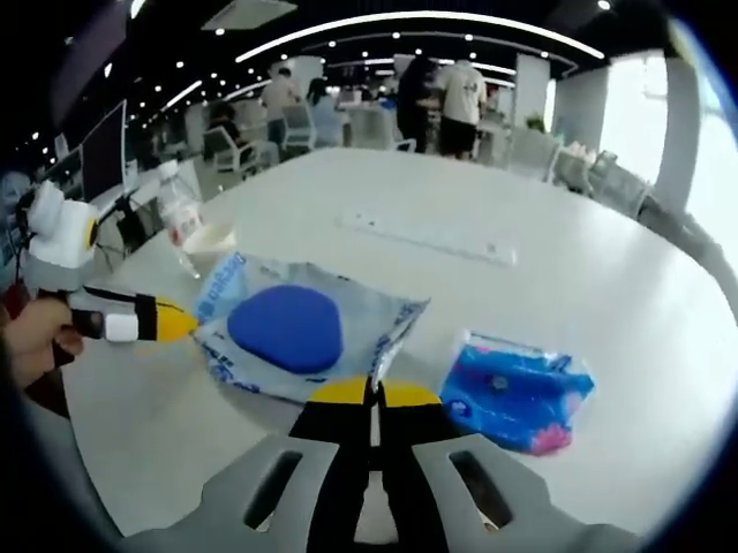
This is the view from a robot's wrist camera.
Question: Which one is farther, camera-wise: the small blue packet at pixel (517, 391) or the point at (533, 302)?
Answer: The point at (533, 302).

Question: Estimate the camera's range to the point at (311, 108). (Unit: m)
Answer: Roughly 2.137 metres.

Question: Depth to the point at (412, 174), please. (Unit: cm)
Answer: Roughly 61.8 centimetres.

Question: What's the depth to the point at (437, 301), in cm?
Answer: Roughly 26.3 centimetres.

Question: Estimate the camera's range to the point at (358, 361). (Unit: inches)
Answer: Roughly 6.2 inches.

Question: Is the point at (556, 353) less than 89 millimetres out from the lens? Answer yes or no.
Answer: No.

